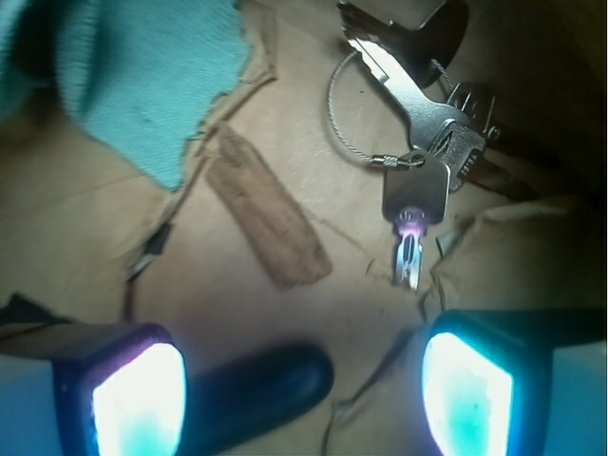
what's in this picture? Between two brightly lit gripper fingers there's creased, torn brown paper with a flat piece of wood, some metal items on a wire loop, a teal cloth and a dark rounded object.
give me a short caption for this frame A wrist-camera view of a wire key ring, a sliver of wood and a teal cloth on brown paper.
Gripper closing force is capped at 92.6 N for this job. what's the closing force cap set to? The closing force cap is 92.6 N.
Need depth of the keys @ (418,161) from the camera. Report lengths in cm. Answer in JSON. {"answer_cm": 11.8}
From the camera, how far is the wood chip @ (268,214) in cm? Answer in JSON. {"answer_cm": 11.4}
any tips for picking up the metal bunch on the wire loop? Grip one solid piece, lift slowly
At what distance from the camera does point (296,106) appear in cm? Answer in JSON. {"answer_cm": 11.8}
